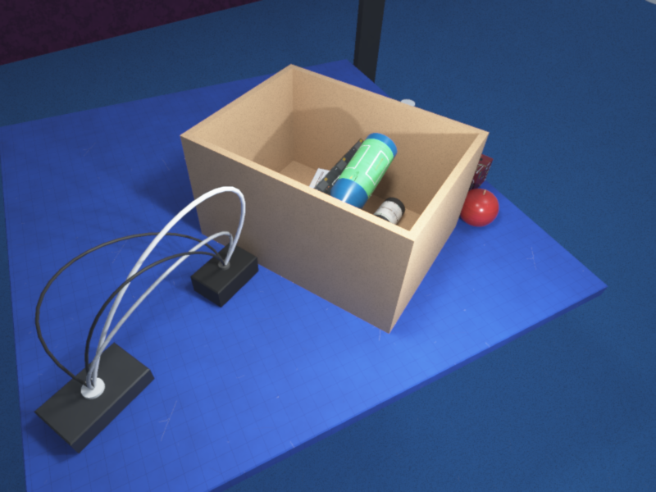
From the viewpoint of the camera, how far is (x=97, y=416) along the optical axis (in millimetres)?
591

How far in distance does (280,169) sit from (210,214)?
0.813 ft

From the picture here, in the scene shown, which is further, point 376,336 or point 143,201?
point 143,201

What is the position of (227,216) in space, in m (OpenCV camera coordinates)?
(-0.172, -0.051, 0.777)

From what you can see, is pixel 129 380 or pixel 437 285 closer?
pixel 129 380

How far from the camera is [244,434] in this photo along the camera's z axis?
617mm

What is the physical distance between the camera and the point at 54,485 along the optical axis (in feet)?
1.851

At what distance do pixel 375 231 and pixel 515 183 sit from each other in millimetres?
1999

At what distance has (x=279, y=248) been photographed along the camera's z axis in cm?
75.3

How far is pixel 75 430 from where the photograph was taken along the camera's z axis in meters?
0.577

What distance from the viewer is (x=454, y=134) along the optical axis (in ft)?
2.539

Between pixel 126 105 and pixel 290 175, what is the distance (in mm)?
506

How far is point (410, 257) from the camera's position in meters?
0.601

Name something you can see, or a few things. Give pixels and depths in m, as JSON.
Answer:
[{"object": "bottle", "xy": [365, 170], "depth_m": 0.719}]

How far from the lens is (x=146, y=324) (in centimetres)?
72.6

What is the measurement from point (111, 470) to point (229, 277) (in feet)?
1.015

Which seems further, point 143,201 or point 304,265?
point 143,201

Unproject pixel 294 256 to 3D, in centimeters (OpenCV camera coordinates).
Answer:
(-5.4, 1.7, 74.2)
